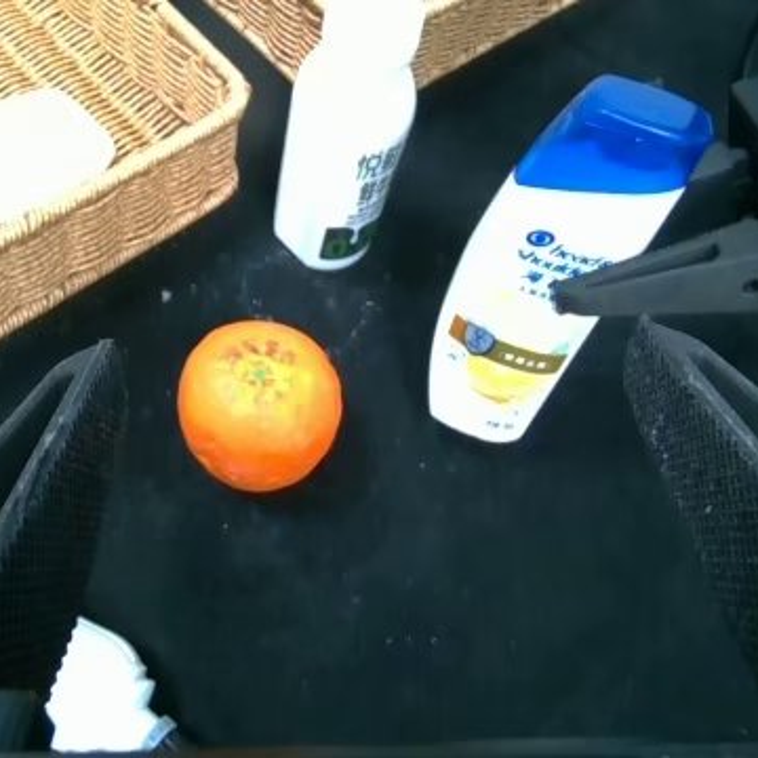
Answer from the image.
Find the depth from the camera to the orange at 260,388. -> 10.8 inches
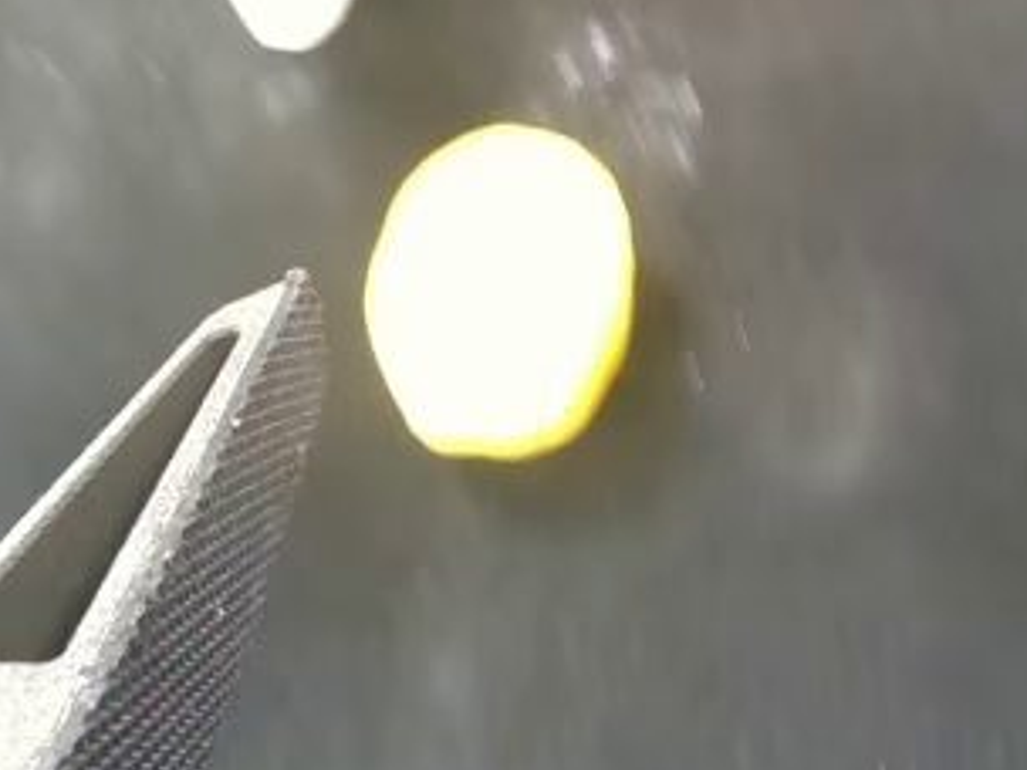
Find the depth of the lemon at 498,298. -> 10.5 inches
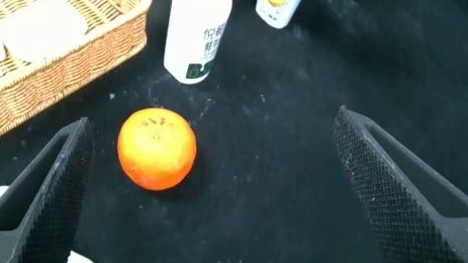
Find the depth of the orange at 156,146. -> 10.7 inches
